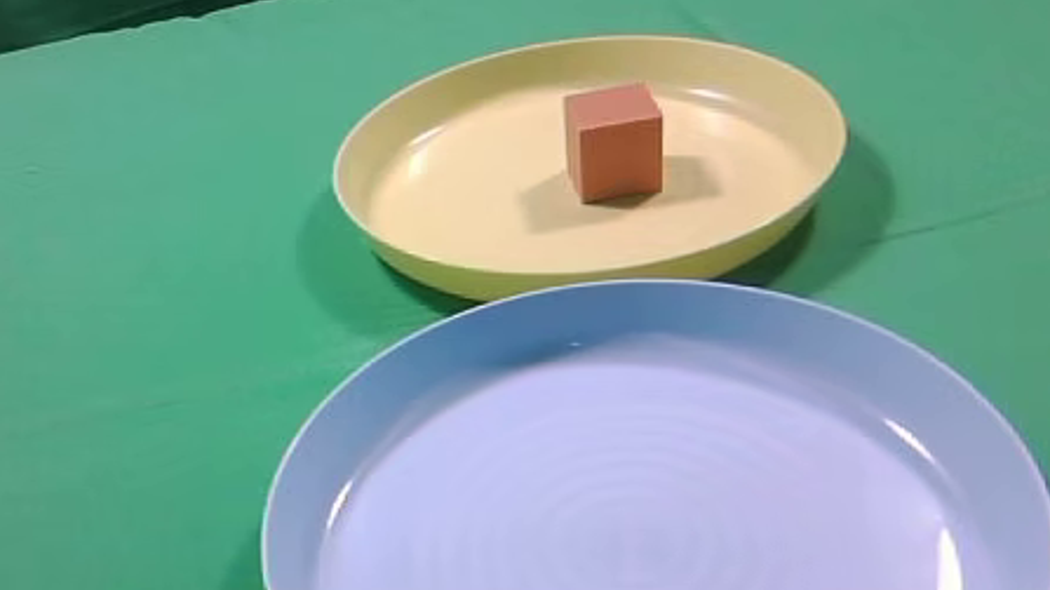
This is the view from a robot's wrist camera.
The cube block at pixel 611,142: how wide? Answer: About 1.4 inches.
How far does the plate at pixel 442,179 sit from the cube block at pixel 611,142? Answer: The distance is about 3.0 inches.
